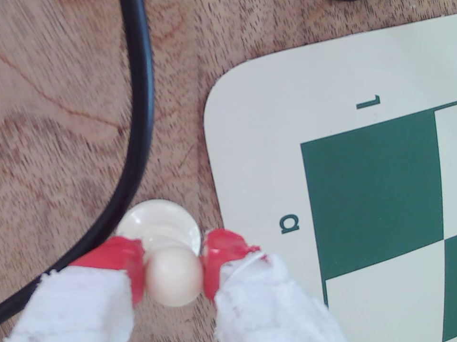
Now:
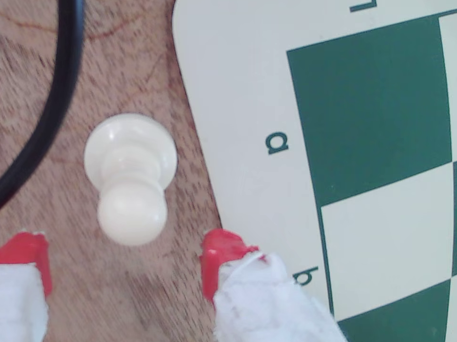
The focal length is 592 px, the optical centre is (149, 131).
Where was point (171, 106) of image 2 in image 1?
[200, 189]
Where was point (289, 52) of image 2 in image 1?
[303, 145]
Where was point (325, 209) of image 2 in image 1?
[329, 282]
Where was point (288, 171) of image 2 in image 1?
[298, 248]
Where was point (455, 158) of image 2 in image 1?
[446, 236]
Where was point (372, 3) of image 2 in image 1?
[376, 100]
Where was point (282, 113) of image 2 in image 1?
[295, 198]
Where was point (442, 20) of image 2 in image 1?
[438, 113]
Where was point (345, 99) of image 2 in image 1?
[350, 185]
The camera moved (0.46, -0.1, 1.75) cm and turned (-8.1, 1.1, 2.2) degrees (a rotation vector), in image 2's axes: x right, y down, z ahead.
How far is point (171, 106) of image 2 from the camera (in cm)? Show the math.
In image 1: (200, 189)
Lens distortion: small
Corrected for the turn = (200, 189) rotated by (8.1, -1.1, -2.2) degrees = (189, 103)
Shift in x = 189 - 171 = 18 px
Pixels from centre = 189 - 149 = 40 px
Depth = (focal length * move right - pixels from centre * move ahead) / shift = (592 * 0.46 - 40 * 1.75) / 18 = (272.32 - 70) / 18 = 202.32 / 18 = 11.2 cm
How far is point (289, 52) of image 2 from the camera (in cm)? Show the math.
In image 1: (303, 145)
Lens distortion: too large to triangulate
Estimated depth ≈ 11.3 cm
